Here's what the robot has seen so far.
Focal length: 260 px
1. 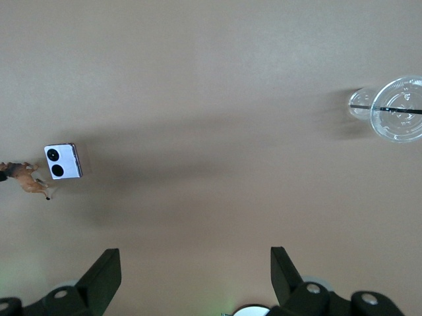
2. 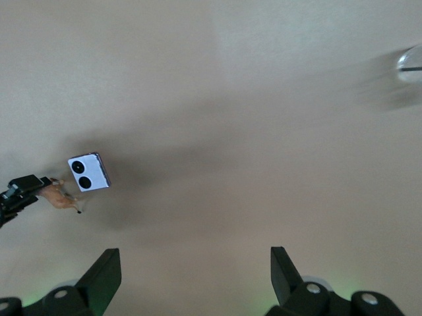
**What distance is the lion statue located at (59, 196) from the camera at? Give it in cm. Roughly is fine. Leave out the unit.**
59

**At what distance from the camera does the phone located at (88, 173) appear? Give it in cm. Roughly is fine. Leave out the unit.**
58

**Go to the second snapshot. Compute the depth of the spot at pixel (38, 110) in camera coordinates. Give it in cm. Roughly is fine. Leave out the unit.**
56

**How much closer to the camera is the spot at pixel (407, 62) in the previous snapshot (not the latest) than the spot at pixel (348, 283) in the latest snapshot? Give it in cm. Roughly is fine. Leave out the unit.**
14

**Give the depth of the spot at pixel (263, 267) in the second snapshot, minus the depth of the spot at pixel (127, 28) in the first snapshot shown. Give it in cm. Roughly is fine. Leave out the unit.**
11

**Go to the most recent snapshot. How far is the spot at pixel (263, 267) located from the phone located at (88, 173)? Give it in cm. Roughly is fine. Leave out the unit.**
48

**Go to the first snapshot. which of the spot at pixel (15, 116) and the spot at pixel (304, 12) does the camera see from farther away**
spot at pixel (15, 116)

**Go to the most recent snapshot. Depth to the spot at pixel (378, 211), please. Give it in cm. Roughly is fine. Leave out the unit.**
54

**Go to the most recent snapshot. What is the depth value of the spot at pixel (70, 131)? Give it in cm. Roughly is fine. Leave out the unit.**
57

